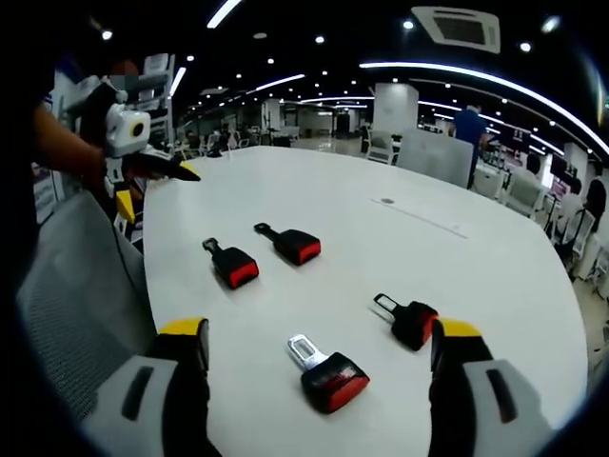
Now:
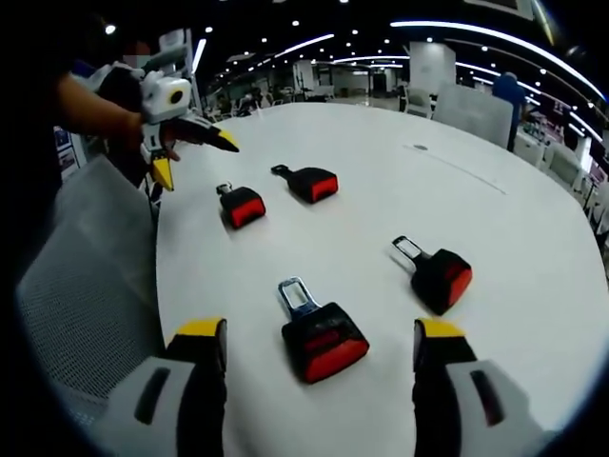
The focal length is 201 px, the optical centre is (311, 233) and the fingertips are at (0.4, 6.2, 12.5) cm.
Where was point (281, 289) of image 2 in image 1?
[290, 346]
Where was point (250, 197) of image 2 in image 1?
[244, 260]
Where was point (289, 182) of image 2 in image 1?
[275, 243]
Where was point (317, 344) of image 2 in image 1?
[331, 383]
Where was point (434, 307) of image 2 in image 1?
[412, 346]
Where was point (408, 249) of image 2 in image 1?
[387, 304]
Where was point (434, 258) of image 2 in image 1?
[408, 309]
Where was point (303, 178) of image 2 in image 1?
[289, 242]
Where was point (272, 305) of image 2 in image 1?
[285, 359]
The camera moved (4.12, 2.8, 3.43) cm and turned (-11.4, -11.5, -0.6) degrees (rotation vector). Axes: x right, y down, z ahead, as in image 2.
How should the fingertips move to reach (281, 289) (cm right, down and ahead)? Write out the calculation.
Match in image 1: (290, 346)
Lens distortion: significant, but it mostly cancels in the depth
Without the rotation = (290, 346) rotated by (11.4, 11.5, 0.6) degrees = (330, 298)
Shift in x = 330 - 281 = 49 px
Pixels from centre = 330 - 311 = 19 px
Depth = (focal length * move right - pixels from centre * move ahead) / shift = (201 * 4.12 - 19 * 3.43) / 49 = (828.12 - 65.17) / 49 = 762.95 / 49 = 15.6 cm
Right of the camera: about -2.4 cm
Down from the camera: about 4.5 cm
From the fingertips = (right, down, depth) - fingertips = (-2.4, 4.5, 15.6) - (0.4, 6.2, 12.5) = (-2.8, -1.7, 3.1) cm
Between the fingers? no
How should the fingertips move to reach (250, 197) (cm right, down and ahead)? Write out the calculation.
Match in image 1: (244, 260)
Lens distortion: small
Without the rotation = (244, 260) rotated by (11.4, 11.5, 0.6) degrees = (287, 219)
Shift in x = 287 - 250 = 37 px
Pixels from centre = 287 - 311 = -24 px
Depth = (focal length * move right - pixels from centre * move ahead) / shift = (201 * 4.12 - (-24) * 3.43) / 37 = (828.12 - (-82.32)) / 37 = 910.44 / 37 = 24.6 cm
Right of the camera: about -7.7 cm
Down from the camera: about -4.6 cm
From the fingertips = (right, down, depth) - fingertips = (-7.7, -4.6, 24.6) - (0.4, 6.2, 12.5) = (-8.1, -10.8, 12.1) cm
Between the fingers? no
